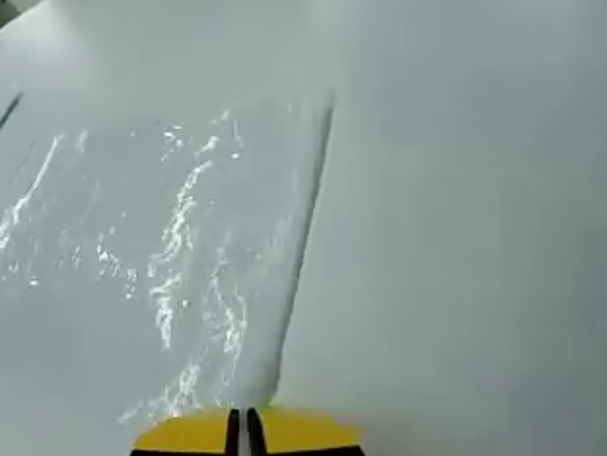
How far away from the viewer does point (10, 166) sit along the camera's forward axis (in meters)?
0.286

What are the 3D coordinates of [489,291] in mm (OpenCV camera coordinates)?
(65, 22, 131)

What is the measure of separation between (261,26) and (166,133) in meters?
0.108

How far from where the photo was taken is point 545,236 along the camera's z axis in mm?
134

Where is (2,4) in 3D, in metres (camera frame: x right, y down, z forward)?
(-2.126, -1.656, 2.087)

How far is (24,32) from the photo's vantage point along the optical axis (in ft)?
1.938

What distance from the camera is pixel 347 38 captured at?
22.9cm

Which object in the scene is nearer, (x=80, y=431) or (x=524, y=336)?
(x=524, y=336)

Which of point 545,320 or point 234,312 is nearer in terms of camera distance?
point 545,320

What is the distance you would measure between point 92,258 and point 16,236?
0.290 feet

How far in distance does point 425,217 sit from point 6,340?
0.222 m

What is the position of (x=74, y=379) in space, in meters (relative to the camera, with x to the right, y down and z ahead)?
(-0.101, 0.070, 0.157)

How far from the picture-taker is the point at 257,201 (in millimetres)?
182

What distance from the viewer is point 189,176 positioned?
0.669 ft

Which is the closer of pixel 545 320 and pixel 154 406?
pixel 545 320

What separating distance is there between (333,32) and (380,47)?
0.126 ft

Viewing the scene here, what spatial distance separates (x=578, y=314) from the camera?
116 mm

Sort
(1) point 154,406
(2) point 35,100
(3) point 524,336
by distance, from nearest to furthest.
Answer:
1. (3) point 524,336
2. (1) point 154,406
3. (2) point 35,100

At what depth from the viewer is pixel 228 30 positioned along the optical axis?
0.281 meters

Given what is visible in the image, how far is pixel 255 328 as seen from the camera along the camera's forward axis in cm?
14.9

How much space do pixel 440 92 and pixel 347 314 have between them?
4.56 inches

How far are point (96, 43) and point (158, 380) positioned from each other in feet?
1.234

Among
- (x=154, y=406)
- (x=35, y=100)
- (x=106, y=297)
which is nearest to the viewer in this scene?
(x=154, y=406)
